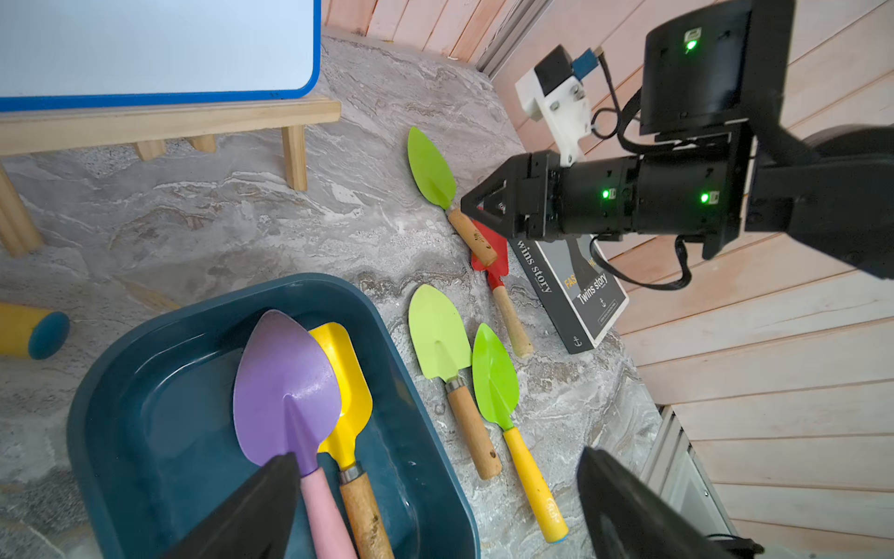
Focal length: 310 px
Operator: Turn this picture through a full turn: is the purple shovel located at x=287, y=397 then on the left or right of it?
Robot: left
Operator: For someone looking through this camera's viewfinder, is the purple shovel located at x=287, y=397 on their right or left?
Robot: left
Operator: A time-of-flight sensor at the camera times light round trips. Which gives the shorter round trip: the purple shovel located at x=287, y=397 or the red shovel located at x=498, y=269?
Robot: the purple shovel
